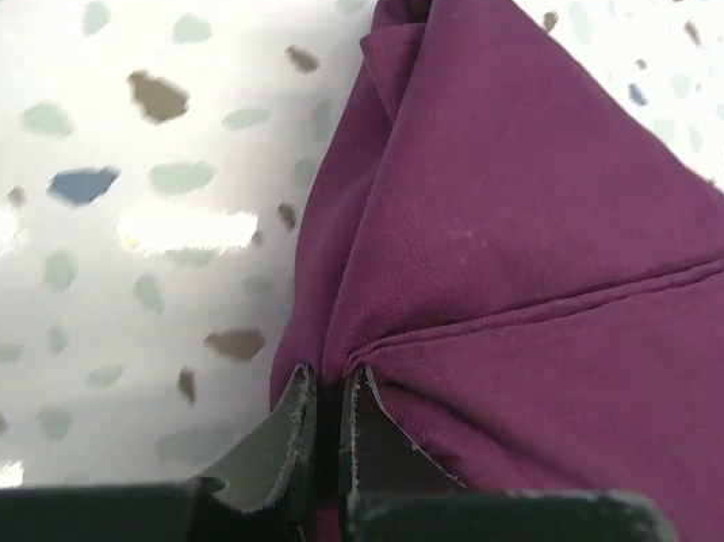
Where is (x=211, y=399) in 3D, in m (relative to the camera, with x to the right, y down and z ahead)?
(-0.053, 0.045, 0.185)

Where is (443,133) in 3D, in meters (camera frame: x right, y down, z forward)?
(0.026, -0.044, 0.168)

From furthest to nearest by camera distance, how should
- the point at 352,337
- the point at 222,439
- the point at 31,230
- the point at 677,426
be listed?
the point at 677,426 → the point at 222,439 → the point at 31,230 → the point at 352,337

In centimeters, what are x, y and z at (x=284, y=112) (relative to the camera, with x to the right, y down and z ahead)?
(-2.9, -5.9, 19.9)

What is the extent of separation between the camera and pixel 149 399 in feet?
0.577

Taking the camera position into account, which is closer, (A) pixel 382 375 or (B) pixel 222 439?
(A) pixel 382 375

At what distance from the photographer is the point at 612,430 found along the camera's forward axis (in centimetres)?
20.3

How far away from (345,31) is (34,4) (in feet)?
0.347

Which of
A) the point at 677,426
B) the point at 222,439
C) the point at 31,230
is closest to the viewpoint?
the point at 31,230

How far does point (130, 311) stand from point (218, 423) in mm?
49

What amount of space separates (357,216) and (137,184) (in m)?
0.078

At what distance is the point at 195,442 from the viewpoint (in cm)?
18.2

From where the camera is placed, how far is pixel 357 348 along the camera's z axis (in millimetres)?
145

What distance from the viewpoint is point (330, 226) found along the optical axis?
0.521 ft

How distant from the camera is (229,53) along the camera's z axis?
0.625 ft

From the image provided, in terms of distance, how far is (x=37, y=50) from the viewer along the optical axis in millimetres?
165

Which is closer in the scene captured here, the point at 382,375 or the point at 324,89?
the point at 382,375

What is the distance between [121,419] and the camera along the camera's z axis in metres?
0.172

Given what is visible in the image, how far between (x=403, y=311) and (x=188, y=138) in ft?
0.318

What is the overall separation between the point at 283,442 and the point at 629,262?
0.179m

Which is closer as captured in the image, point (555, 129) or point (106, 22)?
point (106, 22)

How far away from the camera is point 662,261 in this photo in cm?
22.4

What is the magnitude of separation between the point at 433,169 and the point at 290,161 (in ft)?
0.199
